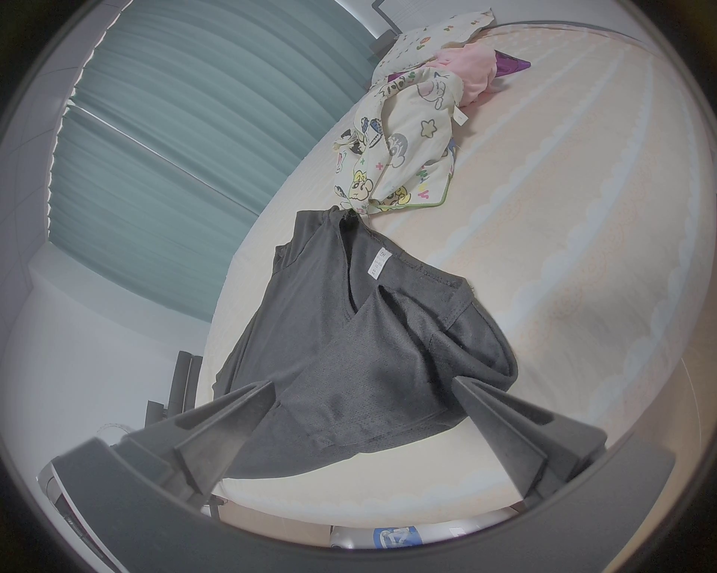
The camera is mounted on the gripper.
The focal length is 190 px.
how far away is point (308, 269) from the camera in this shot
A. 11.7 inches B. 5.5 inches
A
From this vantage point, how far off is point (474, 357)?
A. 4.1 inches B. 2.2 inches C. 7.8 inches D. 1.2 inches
A
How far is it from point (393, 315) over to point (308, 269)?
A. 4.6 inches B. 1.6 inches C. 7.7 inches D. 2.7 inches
C
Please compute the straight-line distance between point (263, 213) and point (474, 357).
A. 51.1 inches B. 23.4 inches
A
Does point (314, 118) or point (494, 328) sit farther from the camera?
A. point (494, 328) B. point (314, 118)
B
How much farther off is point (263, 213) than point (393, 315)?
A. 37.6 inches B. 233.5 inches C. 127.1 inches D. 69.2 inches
A
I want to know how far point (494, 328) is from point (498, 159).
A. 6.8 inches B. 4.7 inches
A
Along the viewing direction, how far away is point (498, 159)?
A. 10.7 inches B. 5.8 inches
B
